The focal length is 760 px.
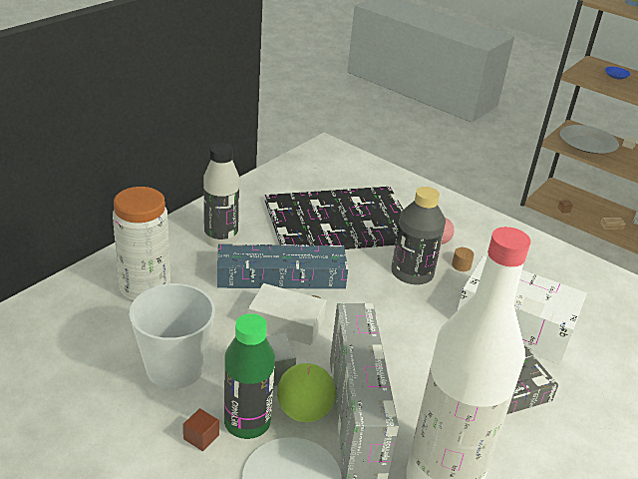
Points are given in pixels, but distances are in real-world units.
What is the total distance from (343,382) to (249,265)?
247mm

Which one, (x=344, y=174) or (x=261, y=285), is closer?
(x=261, y=285)

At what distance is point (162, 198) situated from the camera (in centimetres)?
89.6

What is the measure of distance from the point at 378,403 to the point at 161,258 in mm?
340

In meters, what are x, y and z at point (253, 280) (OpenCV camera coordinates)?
(-0.084, 0.053, 0.979)

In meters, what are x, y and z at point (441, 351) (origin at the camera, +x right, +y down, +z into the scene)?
(0.104, 0.096, 0.654)

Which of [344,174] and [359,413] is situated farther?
[344,174]

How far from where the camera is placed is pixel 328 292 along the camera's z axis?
992mm

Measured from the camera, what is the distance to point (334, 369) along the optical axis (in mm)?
850

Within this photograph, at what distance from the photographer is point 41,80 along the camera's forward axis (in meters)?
1.036

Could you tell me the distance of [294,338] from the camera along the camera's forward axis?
35.93 inches

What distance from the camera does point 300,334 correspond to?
2.972ft

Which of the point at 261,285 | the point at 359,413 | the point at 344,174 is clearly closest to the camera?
the point at 359,413

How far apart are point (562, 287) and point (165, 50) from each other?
69.2 cm

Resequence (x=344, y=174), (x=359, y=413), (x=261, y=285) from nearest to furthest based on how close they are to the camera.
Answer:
(x=359, y=413)
(x=261, y=285)
(x=344, y=174)

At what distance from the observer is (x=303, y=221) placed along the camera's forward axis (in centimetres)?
110.1

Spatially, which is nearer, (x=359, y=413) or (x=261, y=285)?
(x=359, y=413)

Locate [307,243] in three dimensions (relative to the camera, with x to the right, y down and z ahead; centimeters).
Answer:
(-1.6, 0.6, 105.7)

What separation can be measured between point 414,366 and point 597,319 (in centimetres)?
27.1

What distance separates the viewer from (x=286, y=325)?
0.905 meters

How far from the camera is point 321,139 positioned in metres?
1.324

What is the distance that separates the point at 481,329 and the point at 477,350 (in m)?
0.018

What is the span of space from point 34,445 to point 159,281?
0.246 meters
